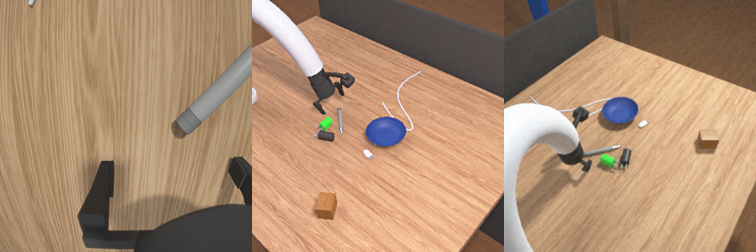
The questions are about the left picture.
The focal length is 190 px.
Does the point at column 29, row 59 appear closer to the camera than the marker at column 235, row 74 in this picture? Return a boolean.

False

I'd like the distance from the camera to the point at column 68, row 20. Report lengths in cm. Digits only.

12

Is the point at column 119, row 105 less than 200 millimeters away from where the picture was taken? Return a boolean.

True

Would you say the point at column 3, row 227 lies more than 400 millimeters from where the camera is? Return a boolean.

False

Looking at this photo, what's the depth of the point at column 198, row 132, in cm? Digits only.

13

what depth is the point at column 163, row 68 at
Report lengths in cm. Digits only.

12

